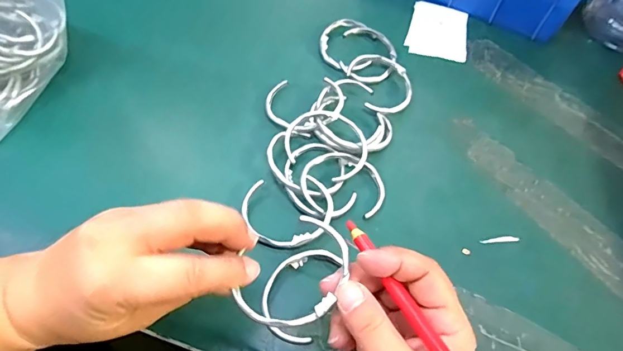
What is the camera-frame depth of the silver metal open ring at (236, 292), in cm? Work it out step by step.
Edges: (251, 318), (341, 235)
Physical span across the line of sight ≈ 6.8 cm
Span in the image = √((341 − 251)² + (318 − 235)²) = 122 px
Focal length ≈ 420 px
Distance from the camera = focal length × physical span ÷ span in the image = 420 × 6.8 ÷ 122 = 23.4 cm
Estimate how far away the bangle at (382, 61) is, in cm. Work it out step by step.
Edges: (347, 75), (407, 75)
Physical span across the line of sight ≈ 5.7 cm
Span in the image = 407 − 347 = 60 px
Distance from the camera = focal length × physical span ÷ span in the image = 420 × 5.7 ÷ 60 = 39.9 cm
